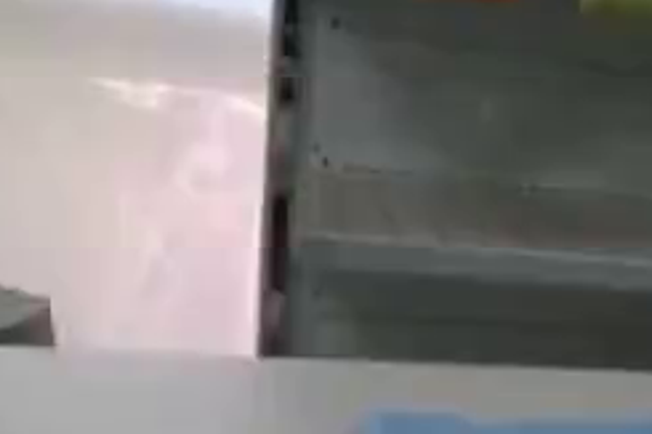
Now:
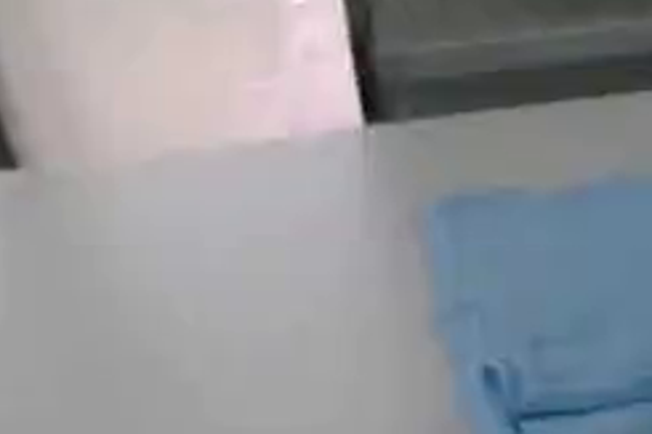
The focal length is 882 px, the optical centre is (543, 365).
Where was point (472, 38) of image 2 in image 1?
[403, 245]
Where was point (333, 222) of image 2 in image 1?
out of view
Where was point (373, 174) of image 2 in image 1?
out of view
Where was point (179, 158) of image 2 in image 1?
[42, 380]
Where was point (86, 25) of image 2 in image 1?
out of view
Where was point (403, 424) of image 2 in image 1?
out of view
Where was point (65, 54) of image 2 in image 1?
out of view
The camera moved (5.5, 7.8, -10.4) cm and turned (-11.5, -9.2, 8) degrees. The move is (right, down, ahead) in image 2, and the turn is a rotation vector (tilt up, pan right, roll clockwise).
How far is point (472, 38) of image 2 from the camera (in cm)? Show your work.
Same point in image 1: (403, 245)
Lens distortion: small
With the camera's turn undone = (403, 245) rotated by (11.5, 9.2, -8) degrees = (514, 72)
Shift in x = 514 − 472 = 42 px
Pixels from centre = 514 − 543 = -29 px
Depth = (focal length × move right − pixels from centre × move ahead) / shift = (882 × 5.5 − (-29) × (-10.4)) / 42 = (4851 − 301.6) / 42 = 4549.4 / 42 = 108.3 cm
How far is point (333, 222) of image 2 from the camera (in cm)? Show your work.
Same point in image 1: out of view, so can't triangulate
Estimated depth ≈ 43.9 cm
